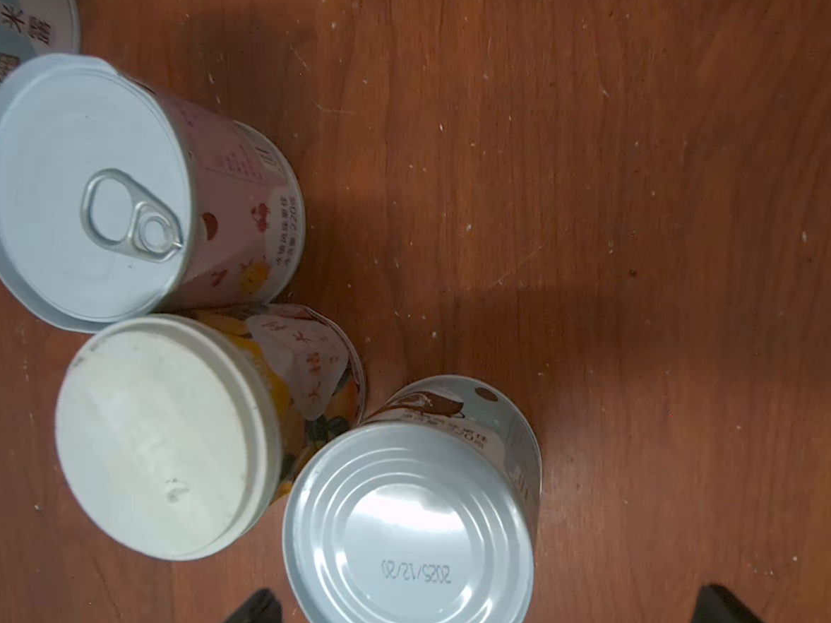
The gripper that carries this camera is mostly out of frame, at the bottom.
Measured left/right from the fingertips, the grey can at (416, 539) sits 1.8 centimeters left.
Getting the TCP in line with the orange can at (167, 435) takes 8.4 centimeters left and 0.9 centimeters up.
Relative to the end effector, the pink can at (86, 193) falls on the left.
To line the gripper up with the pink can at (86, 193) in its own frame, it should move 11.5 centimeters left and 6.2 centimeters up.
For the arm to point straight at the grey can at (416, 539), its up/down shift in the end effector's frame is 2.1 centimeters down.
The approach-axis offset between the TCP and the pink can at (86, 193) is 8.2 centimeters.
